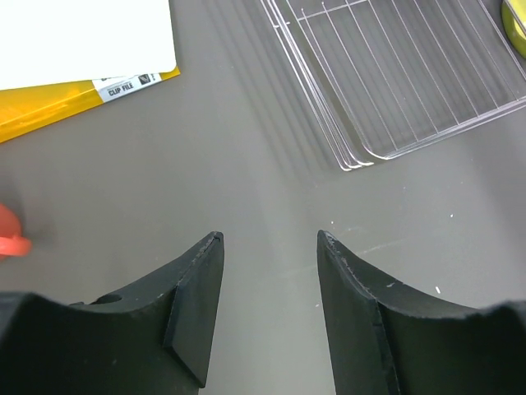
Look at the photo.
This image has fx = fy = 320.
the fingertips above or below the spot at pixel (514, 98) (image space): below
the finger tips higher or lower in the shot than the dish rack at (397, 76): lower
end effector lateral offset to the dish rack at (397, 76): right: 16 centimetres
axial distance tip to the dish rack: 31 centimetres
